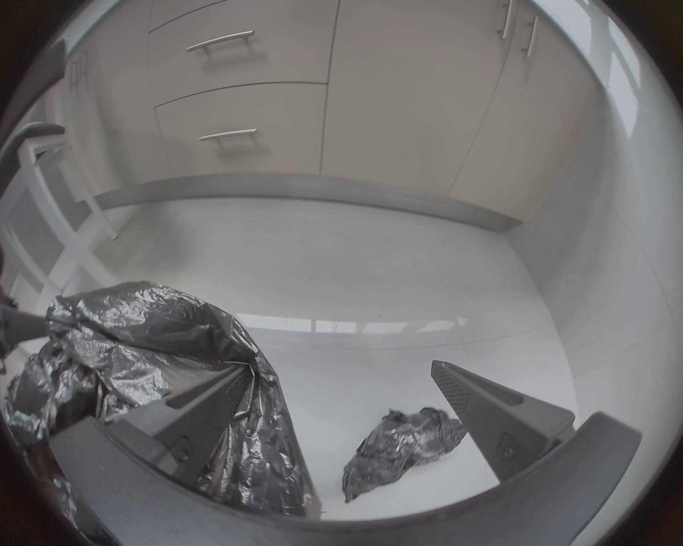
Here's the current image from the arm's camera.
For pixel (344, 257) versus pixel (335, 314), closer to the camera is pixel (335, 314).
Seen from the camera, pixel (361, 416) lies at a depth of 9.5 in.
As the crow flies, pixel (344, 257) to pixel (335, 314) is 5.8 in.
